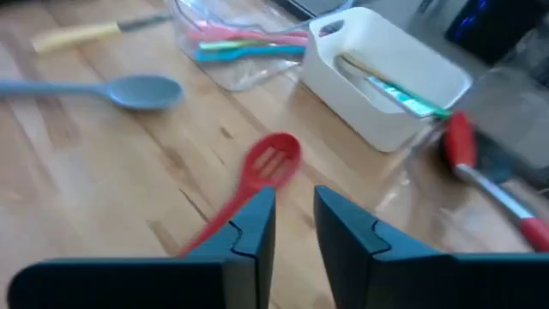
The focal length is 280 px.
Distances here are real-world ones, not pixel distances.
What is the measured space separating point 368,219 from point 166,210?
24.1 cm

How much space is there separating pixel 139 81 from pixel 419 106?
323mm

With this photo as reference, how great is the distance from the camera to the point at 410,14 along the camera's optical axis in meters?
2.525

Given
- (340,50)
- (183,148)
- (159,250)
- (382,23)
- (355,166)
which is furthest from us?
(340,50)

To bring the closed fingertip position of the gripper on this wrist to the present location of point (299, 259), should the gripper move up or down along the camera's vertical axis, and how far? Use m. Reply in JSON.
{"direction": "down", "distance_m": 0.085}

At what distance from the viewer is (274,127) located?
36.2 centimetres

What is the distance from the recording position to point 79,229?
0.824ft

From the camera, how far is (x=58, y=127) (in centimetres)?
30.7

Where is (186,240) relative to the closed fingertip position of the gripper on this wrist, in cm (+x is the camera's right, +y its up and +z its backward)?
(-9.2, -6.4, -15.3)

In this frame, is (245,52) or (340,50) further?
(340,50)

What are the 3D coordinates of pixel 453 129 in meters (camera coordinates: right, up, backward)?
(0.227, 0.030, -0.349)

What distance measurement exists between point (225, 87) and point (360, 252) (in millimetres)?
352

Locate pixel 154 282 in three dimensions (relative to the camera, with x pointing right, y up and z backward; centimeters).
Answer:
(-1.5, -1.6, -3.5)

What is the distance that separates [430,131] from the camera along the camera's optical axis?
40.6 centimetres

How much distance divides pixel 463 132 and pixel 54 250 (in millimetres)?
457

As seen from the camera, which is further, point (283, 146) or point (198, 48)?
point (198, 48)

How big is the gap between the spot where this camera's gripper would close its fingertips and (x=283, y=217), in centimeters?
19.0

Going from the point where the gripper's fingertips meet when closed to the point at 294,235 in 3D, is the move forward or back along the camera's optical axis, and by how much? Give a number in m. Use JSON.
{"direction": "forward", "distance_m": 0.175}

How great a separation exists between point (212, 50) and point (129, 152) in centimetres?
19.5

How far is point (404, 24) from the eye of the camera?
2400mm

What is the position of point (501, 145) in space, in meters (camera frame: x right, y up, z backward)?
(0.327, 0.011, -0.396)

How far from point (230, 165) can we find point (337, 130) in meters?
0.155

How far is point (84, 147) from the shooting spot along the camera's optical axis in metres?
0.299

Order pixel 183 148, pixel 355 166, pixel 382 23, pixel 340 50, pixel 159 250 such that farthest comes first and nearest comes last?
1. pixel 340 50
2. pixel 382 23
3. pixel 355 166
4. pixel 183 148
5. pixel 159 250

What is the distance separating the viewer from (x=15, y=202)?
0.837 feet

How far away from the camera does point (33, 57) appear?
0.361 m

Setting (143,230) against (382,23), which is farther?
(382,23)
